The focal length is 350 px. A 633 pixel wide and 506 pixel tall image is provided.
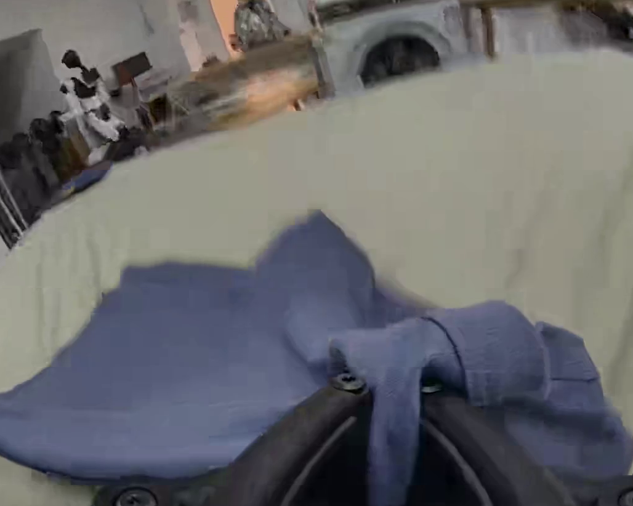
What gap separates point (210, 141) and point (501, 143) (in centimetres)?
79.6

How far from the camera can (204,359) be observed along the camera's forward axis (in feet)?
1.04

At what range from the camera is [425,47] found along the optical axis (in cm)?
121.9

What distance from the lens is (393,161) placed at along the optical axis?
503mm

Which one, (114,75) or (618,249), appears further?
(114,75)

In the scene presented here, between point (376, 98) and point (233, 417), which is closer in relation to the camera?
point (233, 417)

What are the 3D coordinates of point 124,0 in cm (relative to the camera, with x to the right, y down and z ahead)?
(-363.0, -413.5, 452.9)

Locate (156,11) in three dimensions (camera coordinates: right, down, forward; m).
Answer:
(-3.019, -3.993, 4.785)

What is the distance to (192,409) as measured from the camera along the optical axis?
20.8cm

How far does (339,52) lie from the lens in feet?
4.22

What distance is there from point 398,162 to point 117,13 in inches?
259.96

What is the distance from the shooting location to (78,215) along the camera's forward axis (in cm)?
87.8

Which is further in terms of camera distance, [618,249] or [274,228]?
[274,228]

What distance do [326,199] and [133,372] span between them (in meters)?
0.33

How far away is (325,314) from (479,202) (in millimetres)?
242

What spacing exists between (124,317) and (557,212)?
20.48 inches

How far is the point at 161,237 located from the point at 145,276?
187 millimetres

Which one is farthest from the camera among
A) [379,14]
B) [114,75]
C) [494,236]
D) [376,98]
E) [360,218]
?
[114,75]

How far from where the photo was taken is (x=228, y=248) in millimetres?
476

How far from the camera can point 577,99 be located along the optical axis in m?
0.46

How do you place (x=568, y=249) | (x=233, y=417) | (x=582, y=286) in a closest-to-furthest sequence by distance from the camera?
(x=233, y=417) → (x=582, y=286) → (x=568, y=249)

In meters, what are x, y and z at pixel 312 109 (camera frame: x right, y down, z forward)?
(-0.020, -0.378, 0.878)

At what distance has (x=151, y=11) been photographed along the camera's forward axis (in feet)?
15.72
